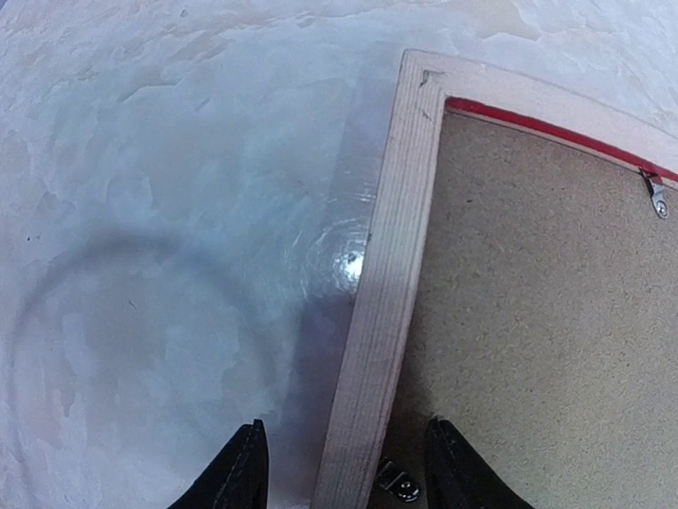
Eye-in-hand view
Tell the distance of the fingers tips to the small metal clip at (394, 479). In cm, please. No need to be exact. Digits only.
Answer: 3
